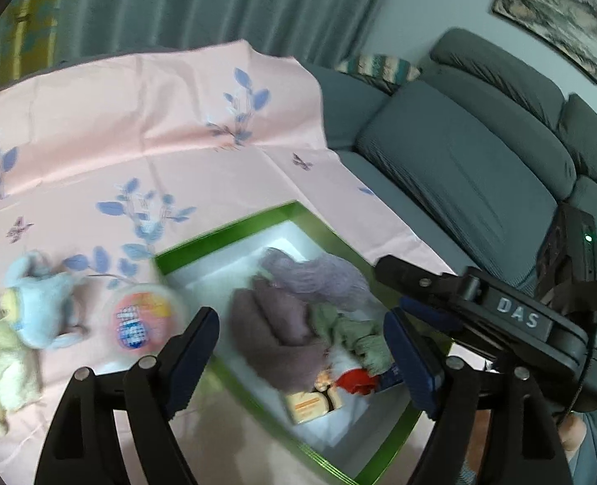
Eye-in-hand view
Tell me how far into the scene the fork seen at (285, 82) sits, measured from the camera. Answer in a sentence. I'd need a view that shows the fork, and this one doesn't.
